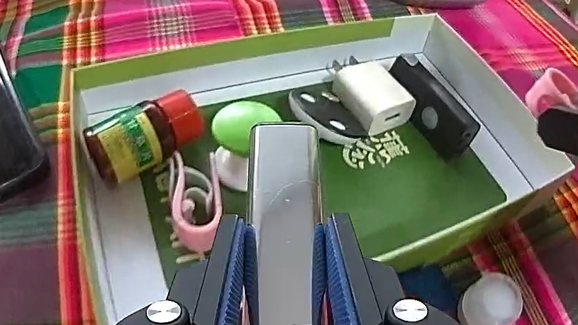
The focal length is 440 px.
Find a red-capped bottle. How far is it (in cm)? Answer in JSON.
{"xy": [139, 138], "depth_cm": 19.2}
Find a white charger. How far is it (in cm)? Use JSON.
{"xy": [373, 99], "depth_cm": 23.7}
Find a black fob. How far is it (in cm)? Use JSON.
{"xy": [433, 113], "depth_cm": 23.6}
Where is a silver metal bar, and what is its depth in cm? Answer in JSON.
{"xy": [284, 201], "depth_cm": 11.6}
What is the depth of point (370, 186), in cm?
22.0
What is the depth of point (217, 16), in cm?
30.7
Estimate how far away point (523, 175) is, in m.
0.23
